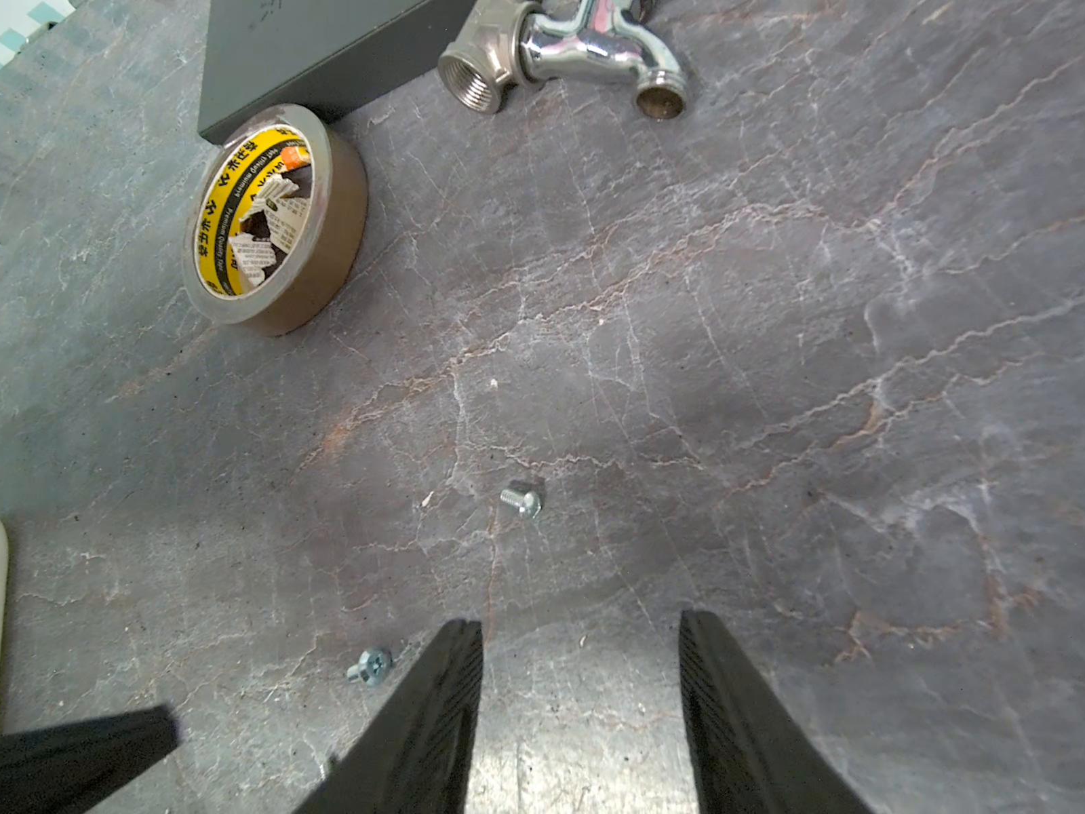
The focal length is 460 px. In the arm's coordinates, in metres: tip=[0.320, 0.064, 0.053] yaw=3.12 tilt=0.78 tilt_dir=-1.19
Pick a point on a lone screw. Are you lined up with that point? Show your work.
Lone screw: pixel (522, 502)
Where the gripper would land, going straight down: (637, 611)
Offset right in the image ≈ -0.038 m
Offset up in the image ≈ 0.029 m
Image right, in the arm's axes = (cos(yaw), sin(yaw)) = (cos(3.12), sin(3.12)) = (-1.000, 0.022)
Image up, in the arm's axes = (-sin(yaw), cos(yaw)) = (-0.022, -1.000)
Move = offset right * image right + offset up * image up = -0.038 * (-1.000, 0.022) + 0.029 * (-0.022, -1.000) = (0.037, -0.030) m
New position = tip + move = (0.320, 0.064) + (0.037, -0.030) = (0.357, 0.034) m
Distance to move = sqrt(0.037^2 + (-0.030)^2) = 0.048 m
Lined up (within 0.02 m)? 0.048 >= 0.02, so no
